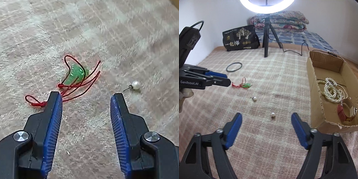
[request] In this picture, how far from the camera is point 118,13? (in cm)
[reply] 22.2 cm
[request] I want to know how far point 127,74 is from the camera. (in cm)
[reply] 19.6 cm
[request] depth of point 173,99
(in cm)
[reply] 19.7 cm
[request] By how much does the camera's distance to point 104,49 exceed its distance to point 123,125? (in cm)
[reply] 10.5 cm
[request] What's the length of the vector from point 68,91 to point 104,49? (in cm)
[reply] 5.9 cm
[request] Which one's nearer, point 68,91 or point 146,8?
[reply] point 68,91
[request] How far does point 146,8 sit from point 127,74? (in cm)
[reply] 10.2 cm
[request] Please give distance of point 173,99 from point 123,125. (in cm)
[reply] 12.4 cm
